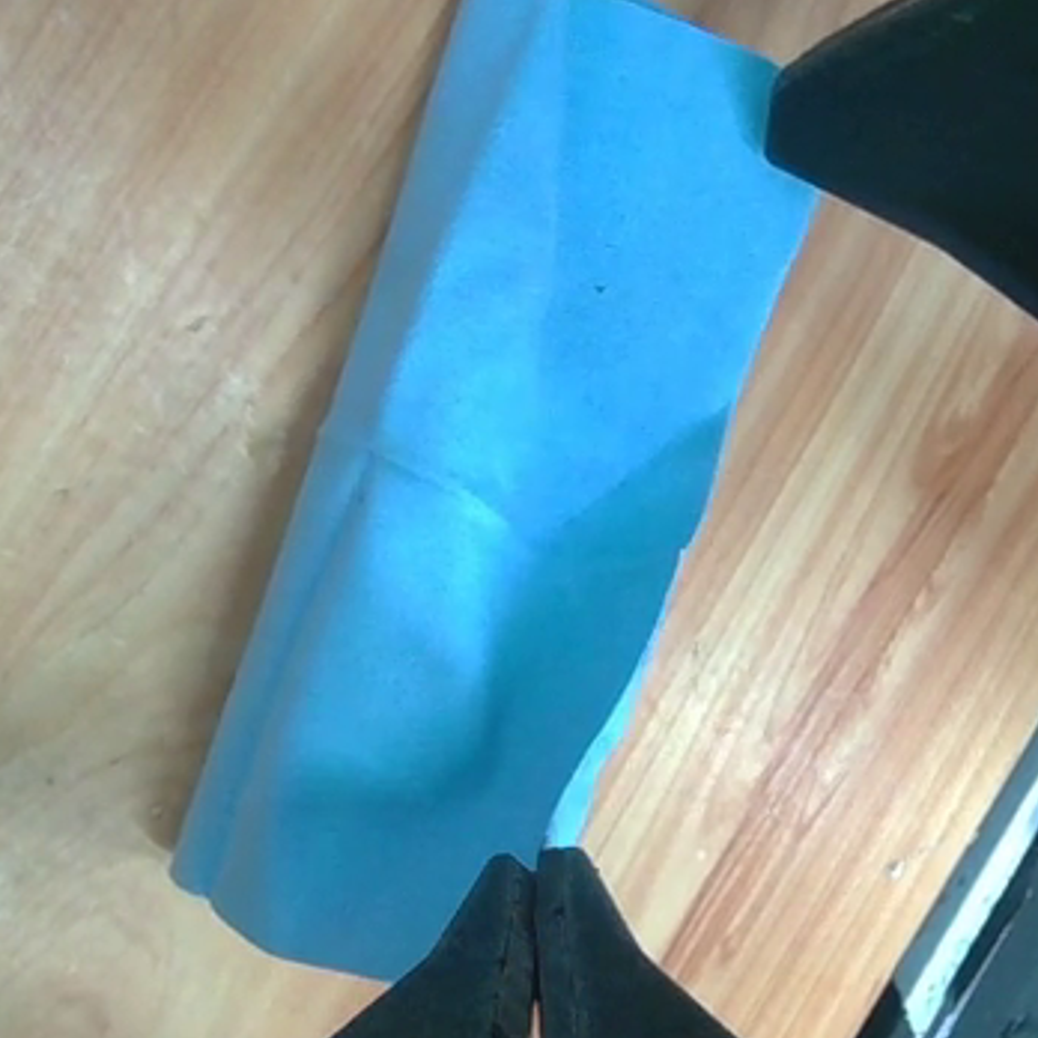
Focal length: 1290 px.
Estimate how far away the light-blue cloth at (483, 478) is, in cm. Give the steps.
Physical span ≈ 5.4 cm
Edge pixels: (323, 424), (685, 546)
Apparent span = √((685 − 323)² + (546 − 424)²) = 382 px
Distance from the camera = focal length × physical span / apparent span = 1290 × 5.4 / 382 = 18.2 cm
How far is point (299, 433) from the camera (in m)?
0.170
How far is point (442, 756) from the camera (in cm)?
16.7
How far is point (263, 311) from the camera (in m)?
0.162
